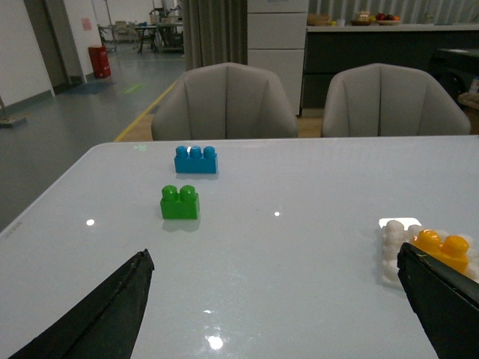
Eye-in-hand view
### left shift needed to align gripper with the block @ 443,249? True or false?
false

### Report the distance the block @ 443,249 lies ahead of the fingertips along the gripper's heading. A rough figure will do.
22 centimeters forward.

